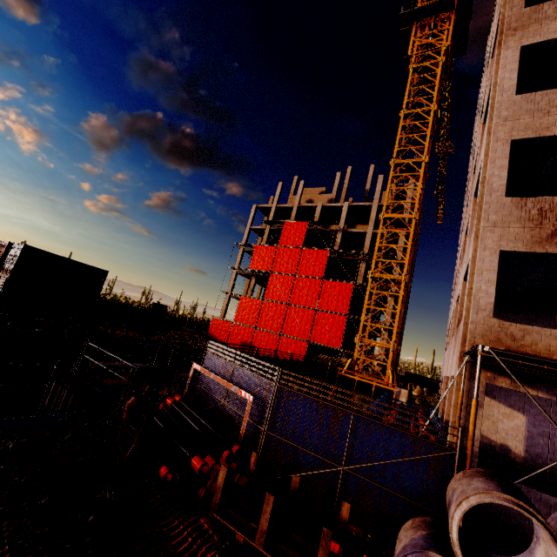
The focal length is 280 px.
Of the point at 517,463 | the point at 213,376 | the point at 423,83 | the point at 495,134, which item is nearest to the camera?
the point at 213,376

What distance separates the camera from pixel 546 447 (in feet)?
40.6

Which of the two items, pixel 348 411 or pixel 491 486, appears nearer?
pixel 491 486

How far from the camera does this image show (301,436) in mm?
6539

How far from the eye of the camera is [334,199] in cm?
4516

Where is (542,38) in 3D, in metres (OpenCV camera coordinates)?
(9.35, -8.49, 9.86)

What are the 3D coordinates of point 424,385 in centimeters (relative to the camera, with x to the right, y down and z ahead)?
(1683, 1241, 3216)

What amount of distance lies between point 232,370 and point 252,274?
34219 mm

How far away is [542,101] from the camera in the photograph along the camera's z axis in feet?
30.4

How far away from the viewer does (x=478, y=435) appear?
24.8 ft

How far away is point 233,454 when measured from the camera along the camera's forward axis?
6637mm

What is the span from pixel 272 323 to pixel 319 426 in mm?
30479

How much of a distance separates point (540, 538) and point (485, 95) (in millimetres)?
18928

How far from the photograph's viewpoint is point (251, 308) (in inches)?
1535

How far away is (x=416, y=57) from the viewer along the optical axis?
28.7 meters

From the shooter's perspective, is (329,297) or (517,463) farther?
(329,297)

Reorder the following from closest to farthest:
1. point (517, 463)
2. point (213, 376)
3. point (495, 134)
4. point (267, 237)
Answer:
point (213, 376) < point (495, 134) < point (517, 463) < point (267, 237)

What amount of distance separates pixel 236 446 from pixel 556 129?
43.9ft

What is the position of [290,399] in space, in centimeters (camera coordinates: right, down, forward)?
(29, 302, 692)

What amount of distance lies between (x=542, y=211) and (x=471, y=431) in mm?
7244

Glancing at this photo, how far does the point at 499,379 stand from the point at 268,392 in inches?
251

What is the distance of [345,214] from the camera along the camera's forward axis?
127 feet

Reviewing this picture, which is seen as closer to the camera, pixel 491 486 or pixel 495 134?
pixel 491 486
